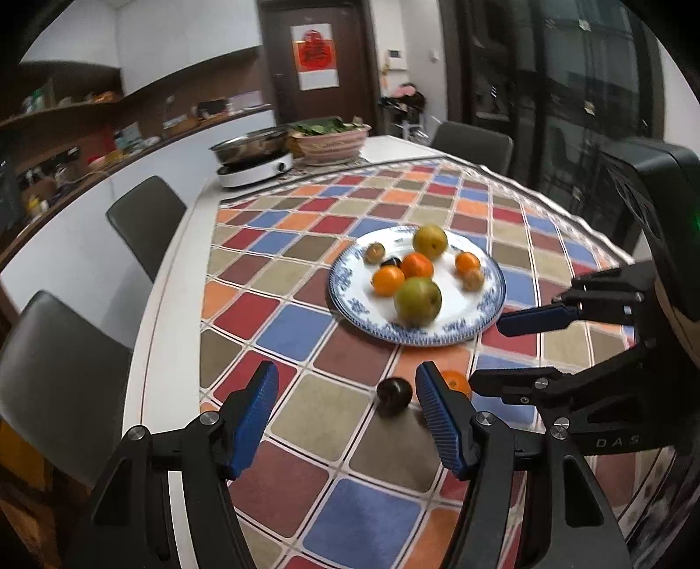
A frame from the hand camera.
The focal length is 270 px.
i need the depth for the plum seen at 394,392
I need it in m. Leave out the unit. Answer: 0.201
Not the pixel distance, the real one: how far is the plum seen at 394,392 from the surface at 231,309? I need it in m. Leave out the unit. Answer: 0.235
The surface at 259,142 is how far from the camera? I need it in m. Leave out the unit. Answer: 0.633
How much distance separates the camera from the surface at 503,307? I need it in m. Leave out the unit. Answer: 0.260
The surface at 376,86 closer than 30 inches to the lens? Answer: No.
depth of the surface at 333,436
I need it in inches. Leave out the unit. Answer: 7.9
